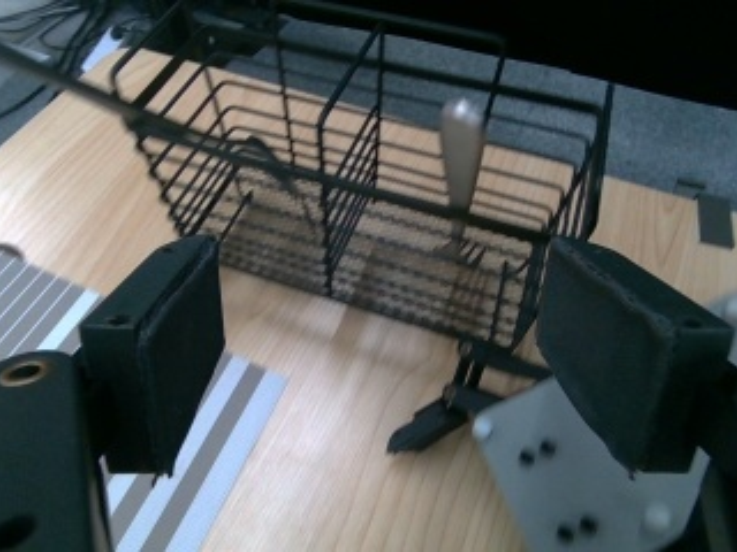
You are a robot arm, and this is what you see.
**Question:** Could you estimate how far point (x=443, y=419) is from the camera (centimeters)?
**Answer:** 23.9cm

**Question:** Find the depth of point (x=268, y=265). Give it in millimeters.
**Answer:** 326mm

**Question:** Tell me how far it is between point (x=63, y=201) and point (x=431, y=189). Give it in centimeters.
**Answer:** 26.9cm

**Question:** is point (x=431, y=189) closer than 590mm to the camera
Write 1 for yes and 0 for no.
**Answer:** 1

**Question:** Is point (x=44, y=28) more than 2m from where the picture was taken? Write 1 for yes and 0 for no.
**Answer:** 0

